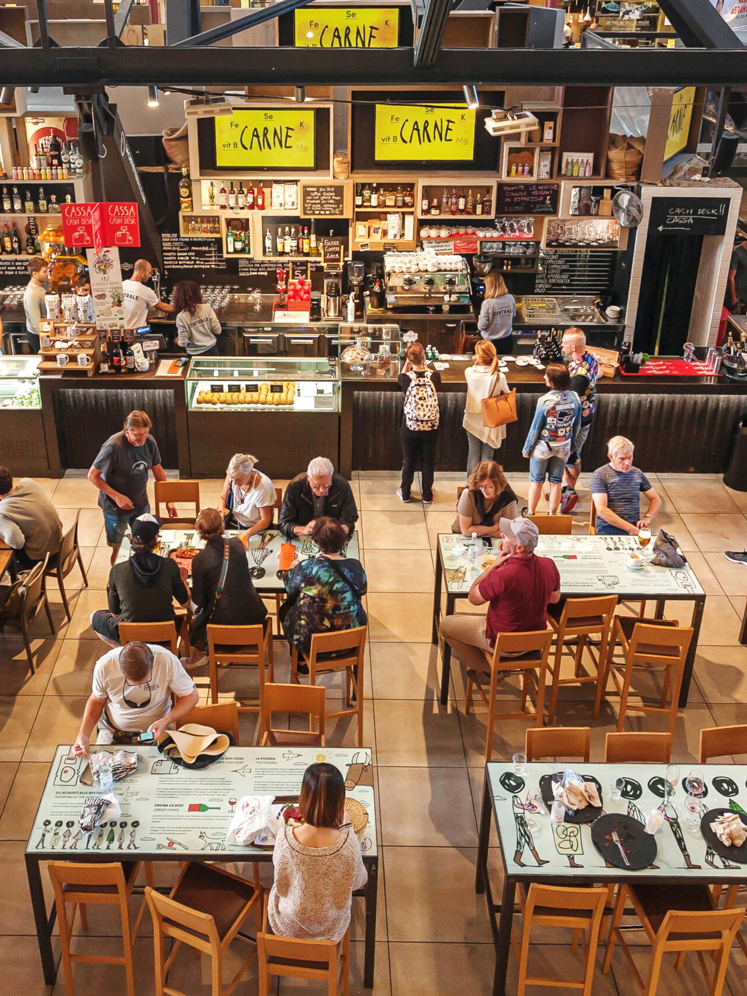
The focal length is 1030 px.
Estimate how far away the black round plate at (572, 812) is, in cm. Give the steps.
Edge pixels: (539, 788), (601, 788)
Real size ≈ 28.8 cm
Size in pixels = 601 - 539 = 62 px
Depth = focal length × real size / size in pixels = 1030 × 28.8 / 62 = 478.5 cm
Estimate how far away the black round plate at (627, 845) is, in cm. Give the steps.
Edge pixels: (592, 841), (655, 841)
Real size ≈ 28.6 cm
Size in pixels = 655 - 592 = 63 px
Depth = focal length × real size / size in pixels = 1030 × 28.6 / 63 = 467.6 cm
